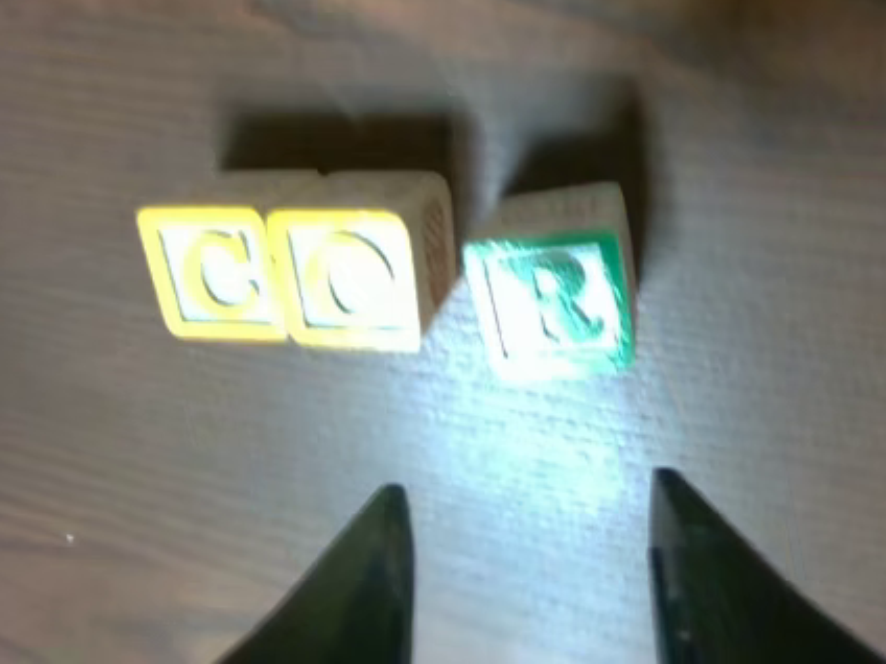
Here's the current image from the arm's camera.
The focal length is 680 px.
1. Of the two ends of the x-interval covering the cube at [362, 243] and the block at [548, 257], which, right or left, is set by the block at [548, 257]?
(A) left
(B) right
(B)
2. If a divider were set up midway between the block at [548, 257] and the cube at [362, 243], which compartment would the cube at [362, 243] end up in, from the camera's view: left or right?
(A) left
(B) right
(A)
